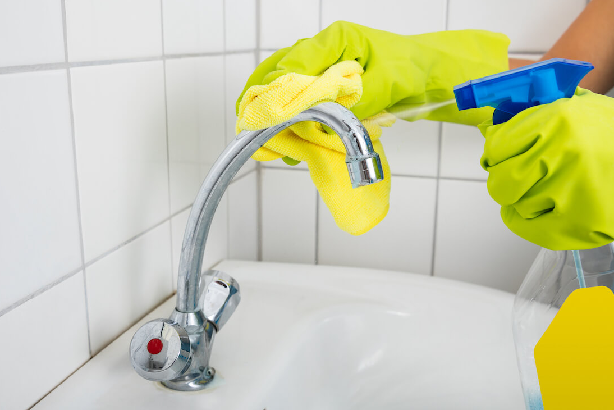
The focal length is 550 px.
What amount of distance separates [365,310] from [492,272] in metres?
0.24

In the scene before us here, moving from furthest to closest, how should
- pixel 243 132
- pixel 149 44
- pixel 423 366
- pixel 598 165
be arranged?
pixel 423 366 > pixel 149 44 > pixel 243 132 > pixel 598 165

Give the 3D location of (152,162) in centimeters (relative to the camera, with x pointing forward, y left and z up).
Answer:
(57, 16, 4)

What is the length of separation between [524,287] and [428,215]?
1.11ft

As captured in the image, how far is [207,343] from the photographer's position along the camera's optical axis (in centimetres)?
50

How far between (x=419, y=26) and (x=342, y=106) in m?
0.41

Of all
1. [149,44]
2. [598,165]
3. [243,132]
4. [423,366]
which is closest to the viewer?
[598,165]

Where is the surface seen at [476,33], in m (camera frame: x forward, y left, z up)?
(0.61, -0.19, 0.19)

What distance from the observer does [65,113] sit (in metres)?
0.44

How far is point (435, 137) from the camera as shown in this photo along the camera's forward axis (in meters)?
0.78

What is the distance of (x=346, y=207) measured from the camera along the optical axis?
1.59ft

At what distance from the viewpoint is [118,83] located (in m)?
0.50

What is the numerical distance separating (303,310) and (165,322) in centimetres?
22

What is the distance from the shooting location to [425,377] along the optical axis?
65 cm

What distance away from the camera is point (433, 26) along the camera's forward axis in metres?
0.74

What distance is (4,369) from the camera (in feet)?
1.35

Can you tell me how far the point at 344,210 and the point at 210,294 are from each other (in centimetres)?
15

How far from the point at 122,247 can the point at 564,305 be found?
1.29 feet

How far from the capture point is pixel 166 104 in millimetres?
589

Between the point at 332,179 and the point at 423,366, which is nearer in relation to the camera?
the point at 332,179

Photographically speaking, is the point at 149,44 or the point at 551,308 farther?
the point at 149,44

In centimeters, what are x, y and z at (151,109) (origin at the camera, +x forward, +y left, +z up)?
(56, 16, 10)
